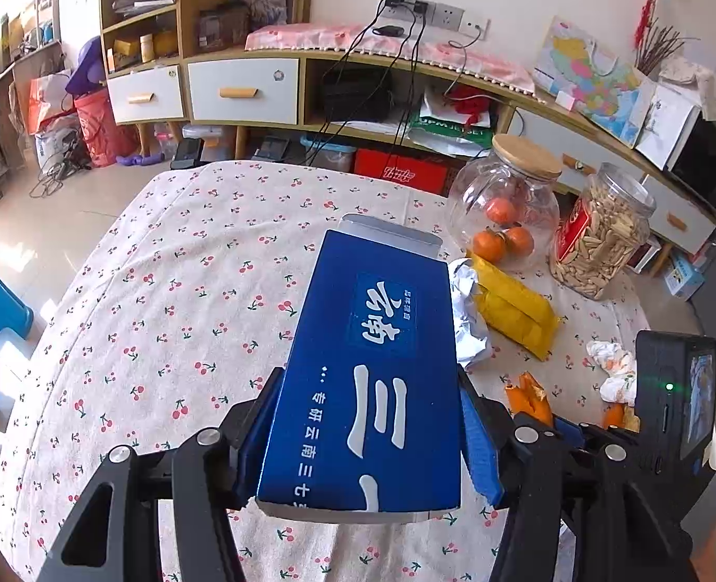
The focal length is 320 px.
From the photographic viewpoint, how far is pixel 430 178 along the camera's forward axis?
0.91 meters

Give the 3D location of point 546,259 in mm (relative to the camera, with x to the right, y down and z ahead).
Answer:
(248, -43, 374)

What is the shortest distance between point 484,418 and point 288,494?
0.06 m

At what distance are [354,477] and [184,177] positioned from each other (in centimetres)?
47.0

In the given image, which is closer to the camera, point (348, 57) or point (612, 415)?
point (612, 415)

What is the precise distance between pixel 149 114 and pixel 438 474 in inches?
48.74

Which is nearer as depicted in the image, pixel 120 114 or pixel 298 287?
pixel 298 287

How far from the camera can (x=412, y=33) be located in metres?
0.66

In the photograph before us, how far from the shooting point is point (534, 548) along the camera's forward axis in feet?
0.13

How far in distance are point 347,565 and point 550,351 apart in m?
0.27

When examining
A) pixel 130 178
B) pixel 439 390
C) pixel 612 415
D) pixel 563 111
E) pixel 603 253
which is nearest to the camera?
pixel 439 390

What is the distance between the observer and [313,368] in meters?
0.10

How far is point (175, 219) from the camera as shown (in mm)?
345

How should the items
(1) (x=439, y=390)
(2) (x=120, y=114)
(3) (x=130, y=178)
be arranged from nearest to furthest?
(1) (x=439, y=390)
(2) (x=120, y=114)
(3) (x=130, y=178)

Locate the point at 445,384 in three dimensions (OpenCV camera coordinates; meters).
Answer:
(0.030, 0.032, 0.103)

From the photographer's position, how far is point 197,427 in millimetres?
208

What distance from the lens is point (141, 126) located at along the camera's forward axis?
89.4 cm

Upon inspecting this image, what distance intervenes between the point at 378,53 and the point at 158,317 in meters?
0.77

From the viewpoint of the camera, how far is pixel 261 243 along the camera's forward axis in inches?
12.97

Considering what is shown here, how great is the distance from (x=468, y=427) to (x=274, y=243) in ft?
0.94

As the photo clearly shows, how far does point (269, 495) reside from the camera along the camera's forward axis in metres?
0.07

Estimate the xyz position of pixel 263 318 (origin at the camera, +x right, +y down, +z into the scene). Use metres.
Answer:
(-0.083, 0.024, 0.275)
